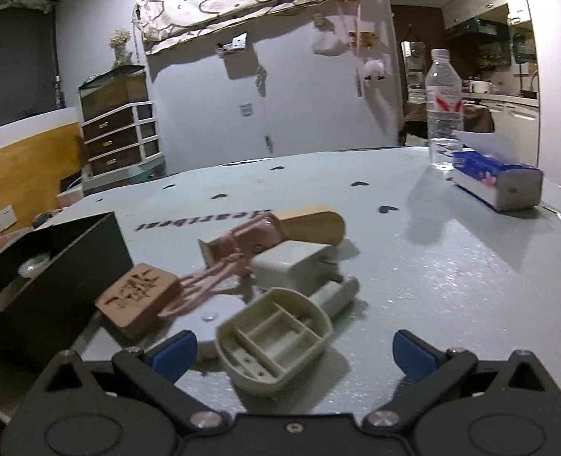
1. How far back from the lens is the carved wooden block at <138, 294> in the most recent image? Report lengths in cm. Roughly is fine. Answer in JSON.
{"result_cm": 22}
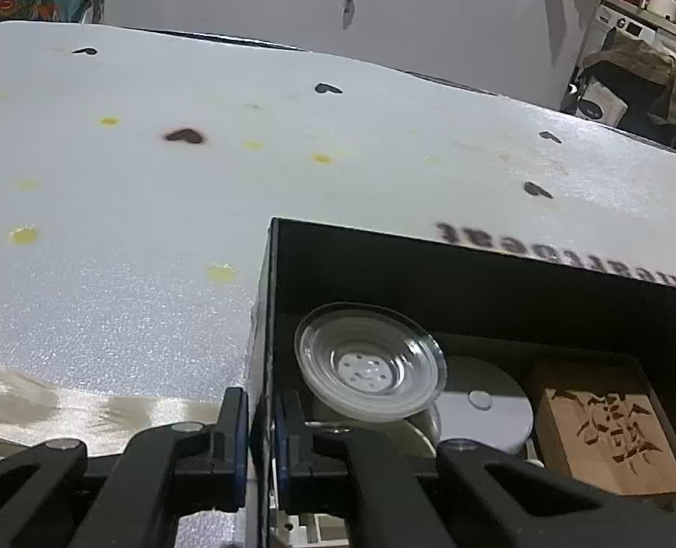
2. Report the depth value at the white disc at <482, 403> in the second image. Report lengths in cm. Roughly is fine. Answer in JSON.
{"result_cm": 22}
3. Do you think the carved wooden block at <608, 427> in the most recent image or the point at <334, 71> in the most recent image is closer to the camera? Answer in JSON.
{"result": "carved wooden block at <608, 427> in the most recent image"}
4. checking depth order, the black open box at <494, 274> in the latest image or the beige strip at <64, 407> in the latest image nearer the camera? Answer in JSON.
{"result": "beige strip"}
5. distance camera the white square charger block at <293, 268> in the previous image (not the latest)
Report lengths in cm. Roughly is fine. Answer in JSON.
{"result_cm": 20}
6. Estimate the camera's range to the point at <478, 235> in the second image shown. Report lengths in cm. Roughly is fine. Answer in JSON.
{"result_cm": 38}
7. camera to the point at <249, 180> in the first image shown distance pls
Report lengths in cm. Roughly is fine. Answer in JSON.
{"result_cm": 58}
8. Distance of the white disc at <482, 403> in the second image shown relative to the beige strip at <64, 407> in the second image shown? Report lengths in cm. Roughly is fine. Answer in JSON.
{"result_cm": 16}
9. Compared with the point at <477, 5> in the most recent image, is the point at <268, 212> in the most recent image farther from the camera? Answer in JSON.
{"result": false}
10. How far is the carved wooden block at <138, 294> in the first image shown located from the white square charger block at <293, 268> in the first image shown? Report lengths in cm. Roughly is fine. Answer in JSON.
{"result_cm": 13}
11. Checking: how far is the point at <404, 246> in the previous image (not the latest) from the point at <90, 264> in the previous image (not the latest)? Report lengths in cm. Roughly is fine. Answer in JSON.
{"result_cm": 30}
